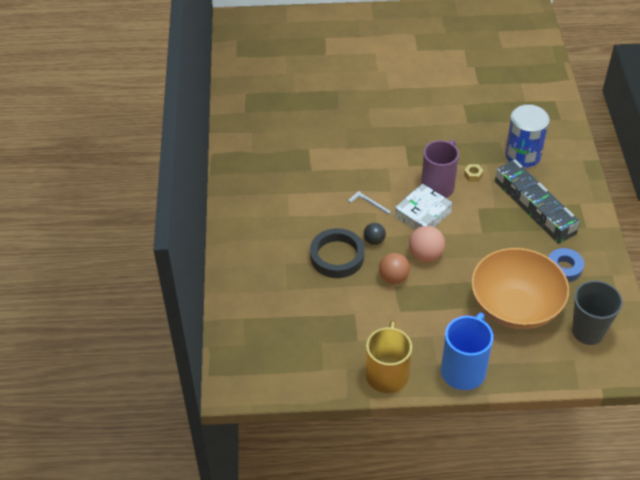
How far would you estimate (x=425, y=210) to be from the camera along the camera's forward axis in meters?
2.008

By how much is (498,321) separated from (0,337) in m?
1.661

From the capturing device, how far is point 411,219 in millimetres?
2001

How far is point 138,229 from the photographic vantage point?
3207 mm

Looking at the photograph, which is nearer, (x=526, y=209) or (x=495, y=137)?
(x=526, y=209)

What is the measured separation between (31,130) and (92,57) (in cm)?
40.0

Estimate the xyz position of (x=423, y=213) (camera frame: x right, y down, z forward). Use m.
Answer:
(0.197, -0.050, 2.004)

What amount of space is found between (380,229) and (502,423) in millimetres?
1008

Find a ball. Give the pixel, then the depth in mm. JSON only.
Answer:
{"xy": [394, 268], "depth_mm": 1890}

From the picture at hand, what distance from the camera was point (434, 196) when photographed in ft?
6.665

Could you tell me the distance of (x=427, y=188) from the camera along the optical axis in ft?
6.711

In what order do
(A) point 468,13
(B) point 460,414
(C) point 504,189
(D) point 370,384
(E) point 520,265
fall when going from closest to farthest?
1. (D) point 370,384
2. (E) point 520,265
3. (C) point 504,189
4. (A) point 468,13
5. (B) point 460,414

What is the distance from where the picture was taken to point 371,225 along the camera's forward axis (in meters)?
1.969

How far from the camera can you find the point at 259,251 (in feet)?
6.511

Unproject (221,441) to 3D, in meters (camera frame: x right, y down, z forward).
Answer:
(-0.203, 0.416, 2.173)

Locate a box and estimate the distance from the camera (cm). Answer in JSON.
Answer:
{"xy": [537, 201], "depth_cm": 200.6}

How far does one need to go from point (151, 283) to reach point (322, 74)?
1035mm

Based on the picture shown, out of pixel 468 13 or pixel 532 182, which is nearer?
pixel 532 182

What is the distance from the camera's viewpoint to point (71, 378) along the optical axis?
112.72 inches
